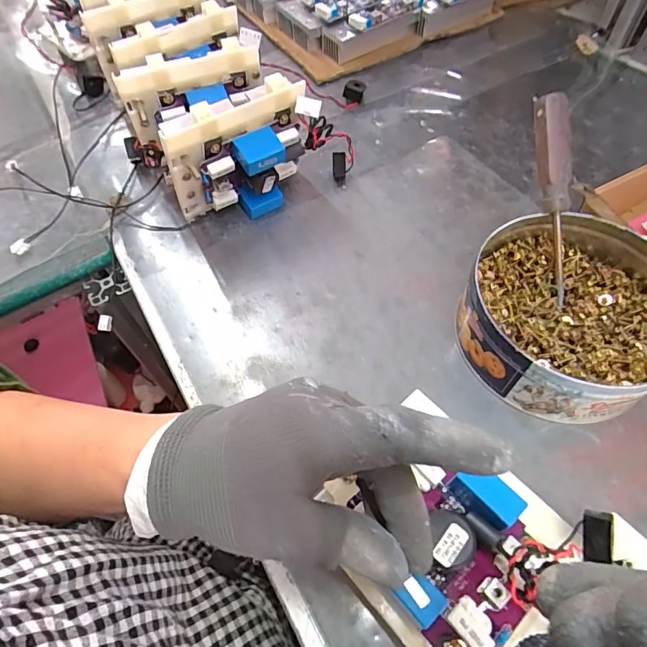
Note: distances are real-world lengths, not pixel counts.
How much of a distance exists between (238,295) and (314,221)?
10.9 centimetres

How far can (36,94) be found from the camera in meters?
0.580

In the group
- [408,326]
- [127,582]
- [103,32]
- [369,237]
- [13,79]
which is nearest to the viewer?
[127,582]

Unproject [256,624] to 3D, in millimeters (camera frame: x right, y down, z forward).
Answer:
(-43, 192, 288)

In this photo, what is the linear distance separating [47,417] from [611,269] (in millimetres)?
413

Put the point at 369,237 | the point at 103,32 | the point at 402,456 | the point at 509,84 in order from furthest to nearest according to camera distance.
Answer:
the point at 509,84 → the point at 103,32 → the point at 369,237 → the point at 402,456

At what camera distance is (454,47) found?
0.605m

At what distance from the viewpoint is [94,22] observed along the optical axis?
1.562 ft

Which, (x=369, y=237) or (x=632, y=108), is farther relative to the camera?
(x=632, y=108)

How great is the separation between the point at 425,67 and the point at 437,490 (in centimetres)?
53.9

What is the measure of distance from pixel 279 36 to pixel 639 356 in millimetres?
573

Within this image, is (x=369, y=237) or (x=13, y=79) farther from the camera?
(x=13, y=79)

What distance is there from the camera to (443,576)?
0.242 m

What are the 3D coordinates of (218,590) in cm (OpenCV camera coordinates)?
(-6.8, 17.2, 29.1)

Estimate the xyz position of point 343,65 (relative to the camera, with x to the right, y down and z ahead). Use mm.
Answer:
(24, -321, 562)

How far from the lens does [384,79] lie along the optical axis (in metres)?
0.570

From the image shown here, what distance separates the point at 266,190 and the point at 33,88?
40.0cm

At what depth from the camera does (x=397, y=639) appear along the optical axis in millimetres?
246

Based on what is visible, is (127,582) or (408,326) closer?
(127,582)

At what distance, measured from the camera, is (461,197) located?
1.470 feet

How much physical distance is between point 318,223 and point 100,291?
0.718ft

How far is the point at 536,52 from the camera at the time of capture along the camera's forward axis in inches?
22.43

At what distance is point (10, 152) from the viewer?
20.09 inches
